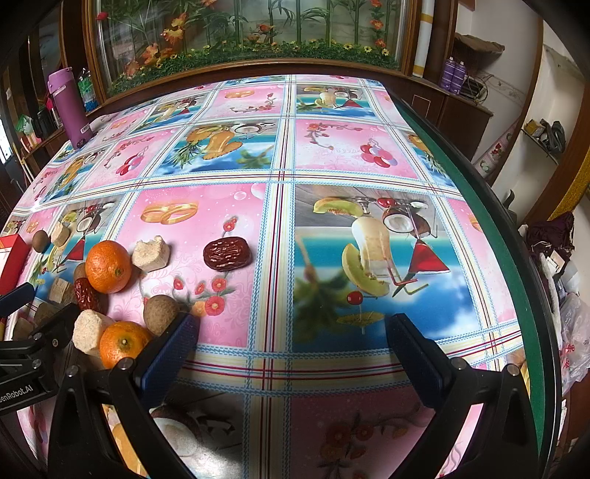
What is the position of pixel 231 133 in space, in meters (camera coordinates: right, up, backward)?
(-0.072, 0.136, -0.236)

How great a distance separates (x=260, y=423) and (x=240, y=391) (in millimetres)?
18

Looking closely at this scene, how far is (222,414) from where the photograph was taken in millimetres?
82

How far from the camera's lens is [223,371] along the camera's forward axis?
0.312 feet

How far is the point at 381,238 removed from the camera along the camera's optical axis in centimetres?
14.4

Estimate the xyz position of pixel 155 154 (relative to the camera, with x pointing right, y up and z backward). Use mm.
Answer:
(-160, 110, -215)

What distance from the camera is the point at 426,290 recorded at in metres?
0.121

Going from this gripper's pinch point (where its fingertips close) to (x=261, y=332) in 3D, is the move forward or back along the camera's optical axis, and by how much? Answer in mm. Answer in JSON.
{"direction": "back", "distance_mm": 21}

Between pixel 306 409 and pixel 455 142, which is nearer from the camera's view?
pixel 306 409

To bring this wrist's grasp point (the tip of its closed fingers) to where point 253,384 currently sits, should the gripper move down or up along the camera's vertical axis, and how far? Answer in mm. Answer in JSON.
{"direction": "down", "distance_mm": 27}

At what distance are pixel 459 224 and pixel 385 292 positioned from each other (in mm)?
105

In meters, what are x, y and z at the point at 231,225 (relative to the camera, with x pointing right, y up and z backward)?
(-0.042, 0.016, -0.150)

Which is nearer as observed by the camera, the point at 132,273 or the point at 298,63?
the point at 132,273

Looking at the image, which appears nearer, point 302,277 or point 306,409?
point 306,409

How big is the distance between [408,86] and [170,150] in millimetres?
1218

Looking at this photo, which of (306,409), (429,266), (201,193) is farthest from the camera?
(201,193)

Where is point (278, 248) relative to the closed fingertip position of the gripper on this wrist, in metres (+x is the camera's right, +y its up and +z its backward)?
(-0.009, 0.037, -0.010)

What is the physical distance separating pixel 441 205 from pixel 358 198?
3.17 inches

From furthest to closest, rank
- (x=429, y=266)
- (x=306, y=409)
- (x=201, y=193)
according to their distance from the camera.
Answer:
(x=201, y=193), (x=429, y=266), (x=306, y=409)

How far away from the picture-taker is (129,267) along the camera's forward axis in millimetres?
113

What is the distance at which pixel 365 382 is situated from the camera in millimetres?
92

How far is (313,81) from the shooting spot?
0.335 metres

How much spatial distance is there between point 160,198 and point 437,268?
221 millimetres

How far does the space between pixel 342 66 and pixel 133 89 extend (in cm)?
111.4

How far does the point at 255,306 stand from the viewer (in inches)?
4.60

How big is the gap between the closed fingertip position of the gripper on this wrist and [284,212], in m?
0.068

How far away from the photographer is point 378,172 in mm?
191
